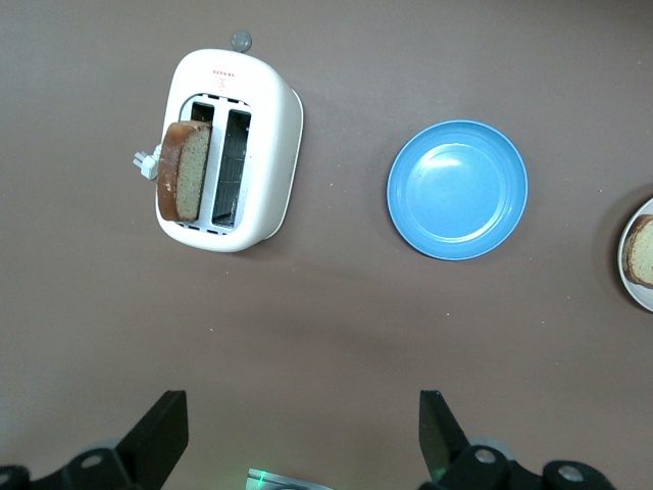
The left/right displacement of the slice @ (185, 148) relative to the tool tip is 130 mm left.
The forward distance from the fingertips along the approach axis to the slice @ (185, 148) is 229 mm.
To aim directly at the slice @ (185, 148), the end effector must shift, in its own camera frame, up.
